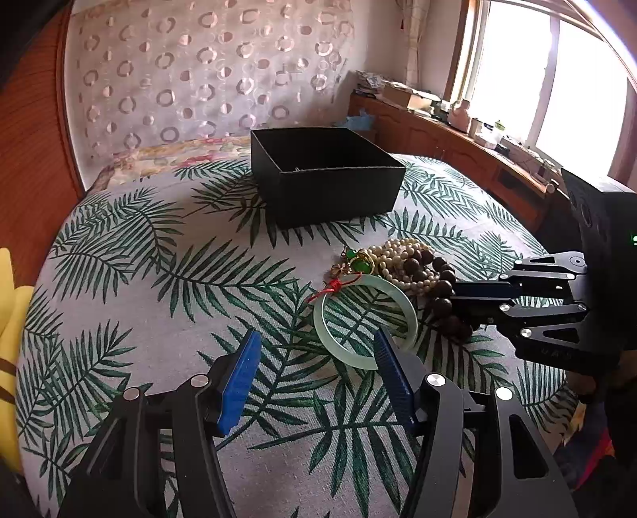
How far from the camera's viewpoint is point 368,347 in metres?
0.146

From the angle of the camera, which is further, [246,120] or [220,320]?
[246,120]

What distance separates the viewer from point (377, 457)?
3.91 inches

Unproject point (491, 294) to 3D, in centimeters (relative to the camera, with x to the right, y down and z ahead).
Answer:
(12.9, 1.7, 14.8)

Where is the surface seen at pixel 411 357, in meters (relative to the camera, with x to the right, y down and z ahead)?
(0.036, 0.033, 0.085)

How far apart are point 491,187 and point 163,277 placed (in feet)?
4.724

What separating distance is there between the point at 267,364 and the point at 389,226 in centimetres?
17.6

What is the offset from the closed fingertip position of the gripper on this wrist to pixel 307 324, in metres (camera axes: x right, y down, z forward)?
(-0.007, -0.001, 0.022)

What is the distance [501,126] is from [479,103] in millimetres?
466

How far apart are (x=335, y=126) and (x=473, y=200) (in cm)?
186.3

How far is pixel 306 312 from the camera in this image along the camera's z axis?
15.8 cm

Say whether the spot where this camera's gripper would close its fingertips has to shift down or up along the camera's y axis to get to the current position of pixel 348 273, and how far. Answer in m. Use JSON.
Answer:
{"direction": "up", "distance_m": 0.033}

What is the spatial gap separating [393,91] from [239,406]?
2035 mm

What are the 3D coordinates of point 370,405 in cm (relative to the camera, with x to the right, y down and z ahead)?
(2.9, 7.5, 12.1)

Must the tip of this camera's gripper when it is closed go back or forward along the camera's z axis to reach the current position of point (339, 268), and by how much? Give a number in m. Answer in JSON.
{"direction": "forward", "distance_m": 0.052}

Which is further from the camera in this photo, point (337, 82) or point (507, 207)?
point (337, 82)

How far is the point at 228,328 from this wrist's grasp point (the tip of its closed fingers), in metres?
0.057

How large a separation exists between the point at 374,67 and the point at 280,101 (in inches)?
37.66

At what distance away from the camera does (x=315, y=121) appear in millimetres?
1876

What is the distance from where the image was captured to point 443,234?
9.43 inches

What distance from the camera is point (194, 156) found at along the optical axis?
97.6 cm

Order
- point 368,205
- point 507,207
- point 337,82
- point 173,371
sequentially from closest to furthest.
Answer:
point 173,371 → point 368,205 → point 507,207 → point 337,82

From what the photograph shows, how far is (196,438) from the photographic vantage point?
0.049m

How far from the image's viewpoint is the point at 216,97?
1.417 m

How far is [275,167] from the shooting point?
178mm

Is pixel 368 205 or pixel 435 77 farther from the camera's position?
pixel 435 77

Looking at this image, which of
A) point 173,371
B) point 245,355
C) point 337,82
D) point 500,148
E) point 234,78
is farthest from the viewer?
point 337,82
